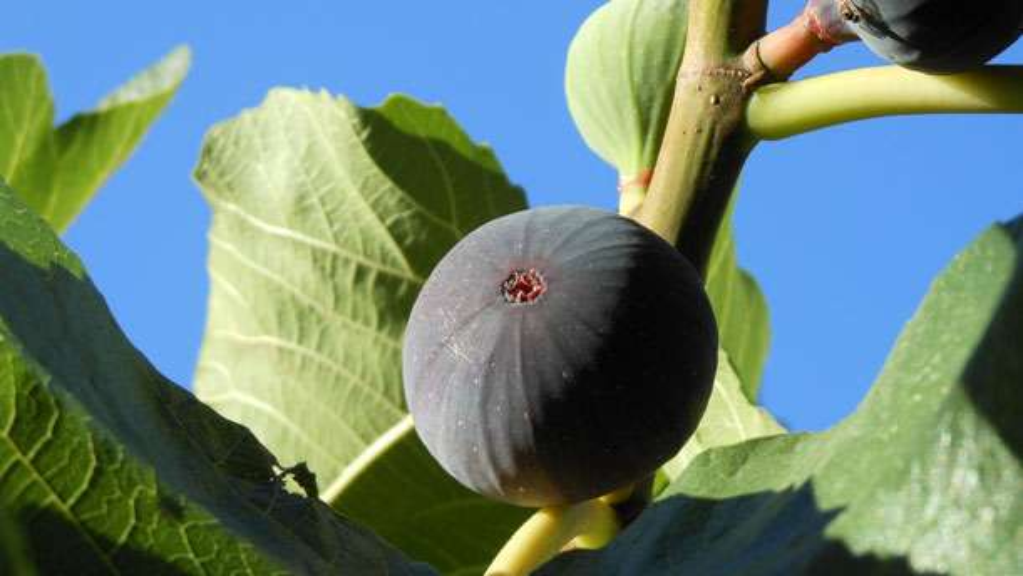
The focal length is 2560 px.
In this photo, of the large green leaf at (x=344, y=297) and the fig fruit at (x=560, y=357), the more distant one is the large green leaf.
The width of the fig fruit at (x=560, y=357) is 44 millimeters.
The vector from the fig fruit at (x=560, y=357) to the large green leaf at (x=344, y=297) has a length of 133 millimeters.
